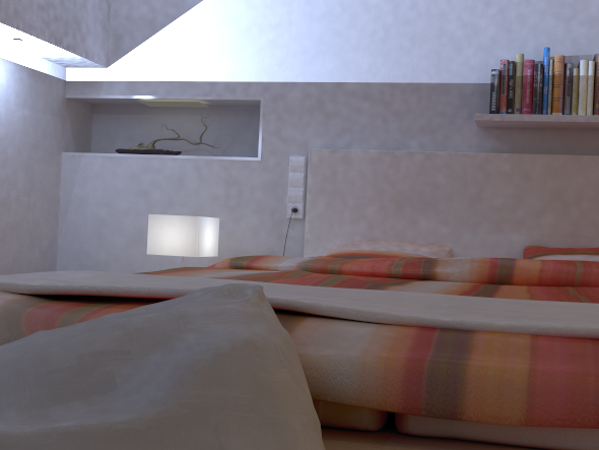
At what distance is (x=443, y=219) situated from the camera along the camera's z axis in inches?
154

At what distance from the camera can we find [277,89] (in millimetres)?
4202

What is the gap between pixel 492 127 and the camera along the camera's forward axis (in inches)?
156

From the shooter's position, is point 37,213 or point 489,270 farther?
point 37,213

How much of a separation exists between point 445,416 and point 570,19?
318cm

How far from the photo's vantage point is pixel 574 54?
153 inches

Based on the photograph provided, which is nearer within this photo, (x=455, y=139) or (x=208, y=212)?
(x=455, y=139)

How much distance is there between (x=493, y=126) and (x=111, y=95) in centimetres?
185

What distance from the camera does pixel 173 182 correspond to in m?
4.32

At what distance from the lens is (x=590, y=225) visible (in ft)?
12.3

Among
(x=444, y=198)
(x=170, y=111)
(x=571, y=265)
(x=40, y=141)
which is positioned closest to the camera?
(x=571, y=265)

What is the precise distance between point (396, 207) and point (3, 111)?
1.78m

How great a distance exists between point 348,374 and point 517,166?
289 centimetres

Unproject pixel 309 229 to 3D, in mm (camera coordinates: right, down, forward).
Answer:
(43, 18, 4047)

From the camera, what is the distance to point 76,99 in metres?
4.58

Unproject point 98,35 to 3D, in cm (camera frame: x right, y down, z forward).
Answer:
(-96, -91, 431)

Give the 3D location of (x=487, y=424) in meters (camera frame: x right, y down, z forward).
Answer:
(0.23, 0.24, 1.11)

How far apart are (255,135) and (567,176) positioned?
157 centimetres

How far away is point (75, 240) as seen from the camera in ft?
14.6

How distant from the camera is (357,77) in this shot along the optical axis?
4.11 metres

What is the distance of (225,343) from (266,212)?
10.6 ft

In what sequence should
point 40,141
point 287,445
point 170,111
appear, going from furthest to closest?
point 170,111
point 40,141
point 287,445

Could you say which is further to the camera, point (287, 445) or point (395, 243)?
point (395, 243)
